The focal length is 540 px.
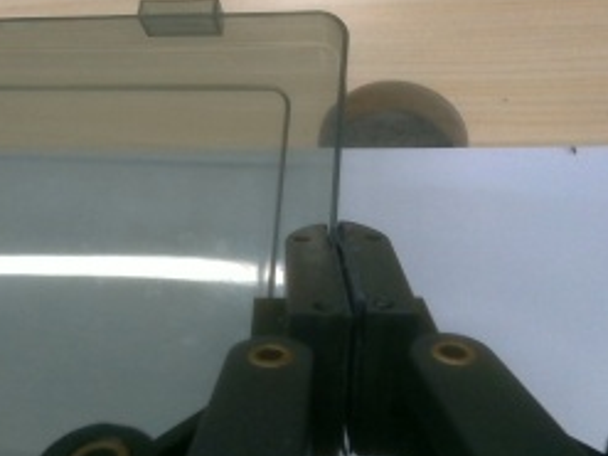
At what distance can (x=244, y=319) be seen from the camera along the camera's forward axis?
0.435ft

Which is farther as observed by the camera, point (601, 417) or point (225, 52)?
point (225, 52)

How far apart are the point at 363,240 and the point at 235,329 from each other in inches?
1.76

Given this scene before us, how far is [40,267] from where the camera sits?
0.493 ft

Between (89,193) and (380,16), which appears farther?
(380,16)

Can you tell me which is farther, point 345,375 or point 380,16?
point 380,16

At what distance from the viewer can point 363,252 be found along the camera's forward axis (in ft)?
0.318

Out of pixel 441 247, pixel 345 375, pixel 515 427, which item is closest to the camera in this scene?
pixel 515 427

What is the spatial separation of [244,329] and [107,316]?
0.124ft

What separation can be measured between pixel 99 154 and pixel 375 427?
0.128m

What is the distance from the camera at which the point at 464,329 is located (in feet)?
0.458

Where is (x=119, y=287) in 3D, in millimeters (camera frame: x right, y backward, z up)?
(-50, -143, -16)

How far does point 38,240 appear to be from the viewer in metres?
0.156

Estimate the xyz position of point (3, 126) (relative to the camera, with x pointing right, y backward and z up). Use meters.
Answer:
(-0.101, -0.176, 0.034)

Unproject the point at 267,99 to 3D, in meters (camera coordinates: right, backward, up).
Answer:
(-0.012, -0.172, 0.041)

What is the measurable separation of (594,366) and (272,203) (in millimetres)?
93

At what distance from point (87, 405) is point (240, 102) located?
0.329ft

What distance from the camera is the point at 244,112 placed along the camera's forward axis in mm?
171

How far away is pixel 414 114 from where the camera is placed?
187mm

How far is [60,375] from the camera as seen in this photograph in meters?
0.131

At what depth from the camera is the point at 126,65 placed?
0.183 meters

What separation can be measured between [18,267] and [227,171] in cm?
6.7

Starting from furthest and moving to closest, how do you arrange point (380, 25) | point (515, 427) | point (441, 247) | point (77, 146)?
point (380, 25)
point (77, 146)
point (441, 247)
point (515, 427)
